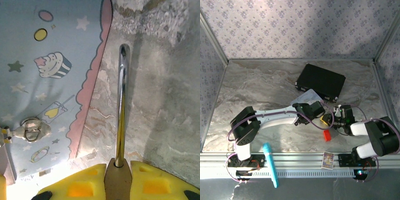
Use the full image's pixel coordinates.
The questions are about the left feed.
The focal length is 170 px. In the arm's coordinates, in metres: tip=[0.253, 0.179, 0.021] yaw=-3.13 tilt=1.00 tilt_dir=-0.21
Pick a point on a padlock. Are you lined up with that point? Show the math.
Padlock: at (117, 181)
Spot straight below the gripper: (133, 165)
Offset right in the picture ~ 0.014 m (measured parallel to the ground, though from here the point appears left of the landing spot)
Offset up in the picture ~ 0.007 m (measured parallel to the ground, though from here the point appears below the landing spot)
Picture right, in the arm's axes = (cos(yaw), sin(yaw)) = (cos(-3.13), sin(-3.13)) = (-1.000, -0.012)
Picture up, in the arm's axes = (-sin(yaw), cos(yaw)) = (0.012, -1.000)
Move = offset right * picture right + offset up * picture up = 0.014 * (-1.000, -0.012) + 0.007 * (0.012, -1.000) = (-0.014, -0.007) m
New position = tip + move = (0.253, 0.179) + (-0.014, -0.007) = (0.239, 0.172) m
Distance to move = sqrt((-0.014)**2 + (-0.007)**2) = 0.016 m
Lined up (within 0.02 m)? 0.016 < 0.02, so yes
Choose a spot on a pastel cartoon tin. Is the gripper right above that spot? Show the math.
Pastel cartoon tin: at (40, 66)
Spot straight below the gripper: (133, 165)
Offset right in the picture ~ -0.026 m
Offset up in the picture ~ 0.056 m
Picture right, in the arm's axes = (cos(yaw), sin(yaw)) = (cos(-3.13), sin(-3.13)) = (-1.000, -0.012)
Picture up, in the arm's axes = (-sin(yaw), cos(yaw)) = (0.012, -1.000)
Move = offset right * picture right + offset up * picture up = -0.026 * (-1.000, -0.012) + 0.056 * (0.012, -1.000) = (0.027, -0.056) m
New position = tip + move = (0.253, 0.179) + (0.027, -0.056) = (0.280, 0.123) m
Distance to move = sqrt(0.027**2 + (-0.056)**2) = 0.062 m
Lined up (within 0.02 m)? 0.062 >= 0.02, so no
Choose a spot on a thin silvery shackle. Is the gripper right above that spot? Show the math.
Thin silvery shackle: at (120, 102)
Spot straight below the gripper: (133, 165)
Offset right in the picture ~ 0.000 m
Offset up in the picture ~ 0.038 m
Picture right, in the arm's axes = (cos(yaw), sin(yaw)) = (cos(-3.13), sin(-3.13)) = (-1.000, -0.012)
Picture up, in the arm's axes = (-sin(yaw), cos(yaw)) = (0.012, -1.000)
Move = offset right * picture right + offset up * picture up = 0.000 * (-1.000, -0.012) + 0.038 * (0.012, -1.000) = (0.000, -0.038) m
New position = tip + move = (0.253, 0.179) + (0.000, -0.038) = (0.253, 0.141) m
Distance to move = sqrt(0.000**2 + (-0.038)**2) = 0.038 m
Lined up (within 0.02 m)? 0.038 >= 0.02, so no
